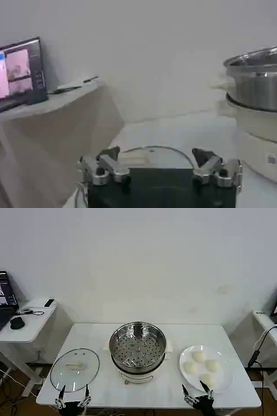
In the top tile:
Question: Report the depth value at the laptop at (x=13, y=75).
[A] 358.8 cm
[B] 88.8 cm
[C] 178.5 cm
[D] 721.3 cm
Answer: [B]

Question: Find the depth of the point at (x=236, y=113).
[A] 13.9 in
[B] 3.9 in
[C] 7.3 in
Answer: [A]

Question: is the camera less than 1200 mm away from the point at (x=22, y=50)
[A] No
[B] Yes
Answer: [B]

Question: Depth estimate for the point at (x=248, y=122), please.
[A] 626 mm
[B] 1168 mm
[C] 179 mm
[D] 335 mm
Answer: [D]

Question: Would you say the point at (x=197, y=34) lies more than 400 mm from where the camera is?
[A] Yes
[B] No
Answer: [A]

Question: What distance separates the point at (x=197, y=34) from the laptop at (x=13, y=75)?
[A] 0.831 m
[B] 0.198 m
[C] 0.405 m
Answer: [A]

